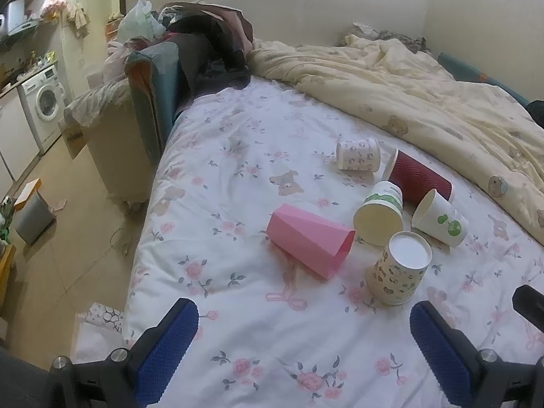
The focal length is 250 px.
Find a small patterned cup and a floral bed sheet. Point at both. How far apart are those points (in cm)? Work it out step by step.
Small patterned cup: pixel (358, 154), depth ≈ 43.5 cm
Floral bed sheet: pixel (261, 376), depth ≈ 21.2 cm
Offset across the image ≈ 31.4 cm
Depth offset = 43.5 - 21.2 = 22.3 cm
Straight-line distance = sqrt(offset across the image^2 + depth offset^2) = sqrt(31.4^2 + 22.3^2) = 38.5 cm
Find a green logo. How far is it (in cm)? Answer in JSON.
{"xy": [439, 219], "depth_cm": 33.3}
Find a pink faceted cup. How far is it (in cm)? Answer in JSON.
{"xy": [309, 239], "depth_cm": 27.9}
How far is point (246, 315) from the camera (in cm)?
25.4
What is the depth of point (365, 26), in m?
1.196
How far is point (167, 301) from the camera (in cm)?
24.3
